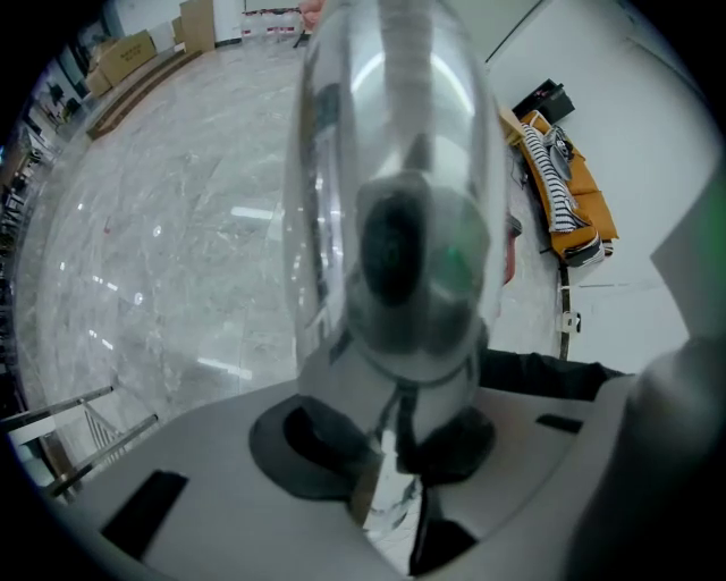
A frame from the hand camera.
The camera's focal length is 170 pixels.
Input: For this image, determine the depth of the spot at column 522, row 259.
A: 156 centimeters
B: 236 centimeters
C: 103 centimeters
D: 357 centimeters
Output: C
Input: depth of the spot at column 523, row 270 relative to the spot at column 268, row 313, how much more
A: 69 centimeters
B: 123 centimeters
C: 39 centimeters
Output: C
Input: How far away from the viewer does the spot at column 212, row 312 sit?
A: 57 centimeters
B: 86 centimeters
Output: A
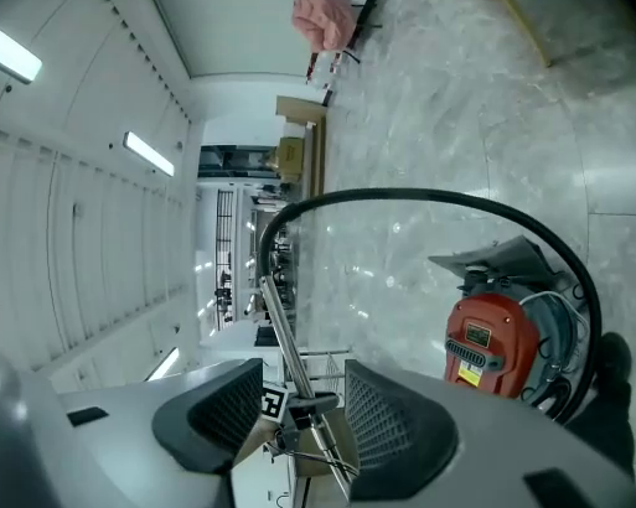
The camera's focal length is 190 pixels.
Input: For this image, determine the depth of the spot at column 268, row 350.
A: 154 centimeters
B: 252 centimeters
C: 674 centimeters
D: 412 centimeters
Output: D
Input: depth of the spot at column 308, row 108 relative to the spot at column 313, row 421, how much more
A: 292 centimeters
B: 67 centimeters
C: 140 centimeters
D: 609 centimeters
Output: A
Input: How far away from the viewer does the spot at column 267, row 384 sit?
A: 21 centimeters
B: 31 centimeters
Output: B
